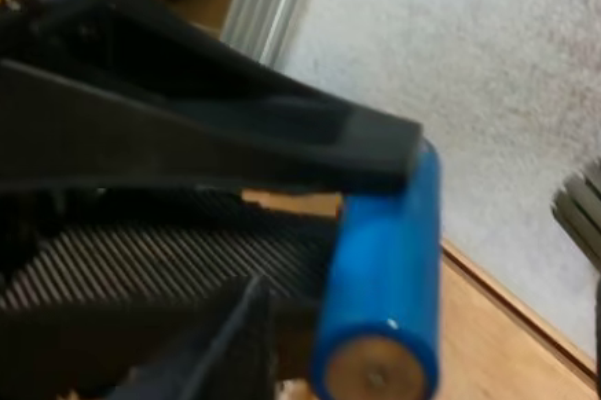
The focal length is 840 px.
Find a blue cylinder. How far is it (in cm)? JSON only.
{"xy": [374, 353], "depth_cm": 11.5}
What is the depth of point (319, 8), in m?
0.618
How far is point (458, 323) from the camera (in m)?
0.464
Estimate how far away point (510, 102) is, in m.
0.461
